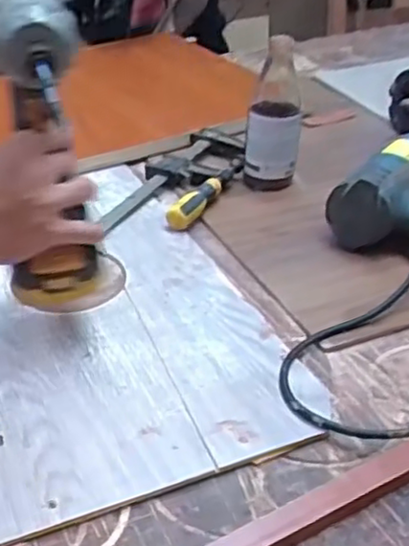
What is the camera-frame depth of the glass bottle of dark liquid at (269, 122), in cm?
81.1
